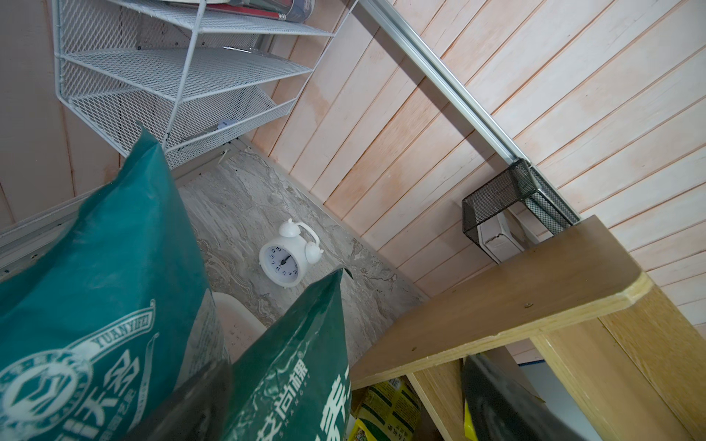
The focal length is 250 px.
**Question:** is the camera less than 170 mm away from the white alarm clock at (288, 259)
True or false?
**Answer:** False.

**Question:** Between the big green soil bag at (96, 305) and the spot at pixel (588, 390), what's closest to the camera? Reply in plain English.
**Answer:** Comparing how far the big green soil bag at (96, 305) and the spot at pixel (588, 390) are from the camera, the nearer is the big green soil bag at (96, 305).

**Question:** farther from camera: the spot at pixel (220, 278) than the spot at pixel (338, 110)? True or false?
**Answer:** False.

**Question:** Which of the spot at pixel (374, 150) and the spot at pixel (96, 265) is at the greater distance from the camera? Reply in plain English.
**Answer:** Out of the spot at pixel (374, 150) and the spot at pixel (96, 265), the one further from the camera is the spot at pixel (374, 150).

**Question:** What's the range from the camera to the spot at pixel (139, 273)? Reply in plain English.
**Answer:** The range from the camera to the spot at pixel (139, 273) is 120 mm.

